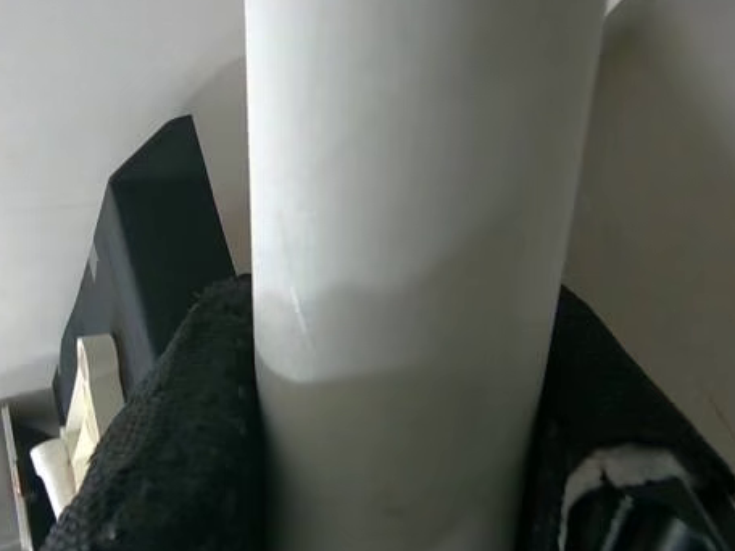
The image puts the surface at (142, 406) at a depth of 61 mm.
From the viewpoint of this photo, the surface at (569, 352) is 71 mm away.
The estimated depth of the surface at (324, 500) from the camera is 65 mm.
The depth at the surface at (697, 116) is 827 mm.
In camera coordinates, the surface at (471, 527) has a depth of 68 mm.
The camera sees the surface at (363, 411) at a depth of 61 mm.
